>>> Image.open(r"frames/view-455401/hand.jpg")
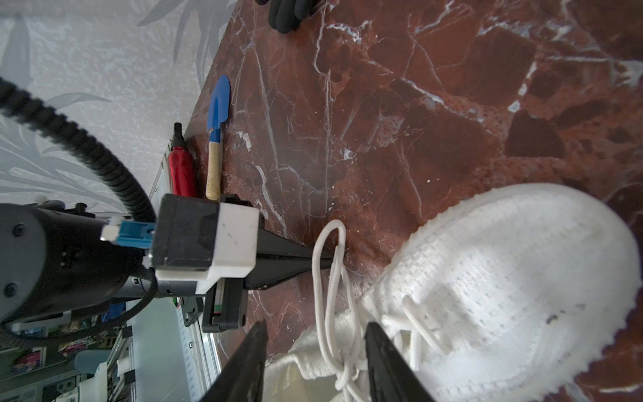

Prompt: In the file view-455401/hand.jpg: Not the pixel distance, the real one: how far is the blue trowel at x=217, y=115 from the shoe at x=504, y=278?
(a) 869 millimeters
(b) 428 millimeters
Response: (b)

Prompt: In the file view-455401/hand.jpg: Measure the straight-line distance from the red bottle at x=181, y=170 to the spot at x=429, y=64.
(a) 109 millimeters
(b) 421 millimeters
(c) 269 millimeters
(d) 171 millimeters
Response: (b)

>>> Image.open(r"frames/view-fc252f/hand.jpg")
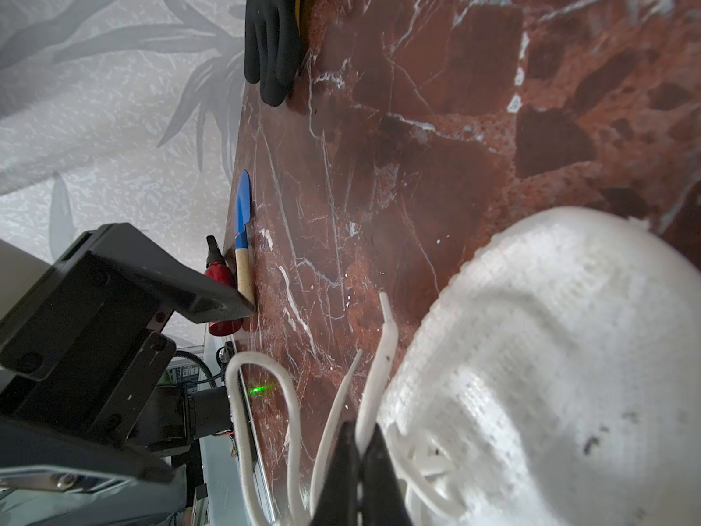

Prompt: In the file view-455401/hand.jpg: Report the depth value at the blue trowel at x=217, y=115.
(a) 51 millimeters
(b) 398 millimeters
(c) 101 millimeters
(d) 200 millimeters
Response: (b)

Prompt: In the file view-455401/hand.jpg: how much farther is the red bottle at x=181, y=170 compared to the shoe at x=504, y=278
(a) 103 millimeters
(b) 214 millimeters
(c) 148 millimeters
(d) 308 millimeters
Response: (d)

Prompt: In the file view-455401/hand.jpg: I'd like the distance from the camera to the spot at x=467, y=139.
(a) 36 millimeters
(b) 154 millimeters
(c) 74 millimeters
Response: (b)

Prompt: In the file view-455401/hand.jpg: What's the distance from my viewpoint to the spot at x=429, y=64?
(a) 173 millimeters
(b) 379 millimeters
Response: (a)

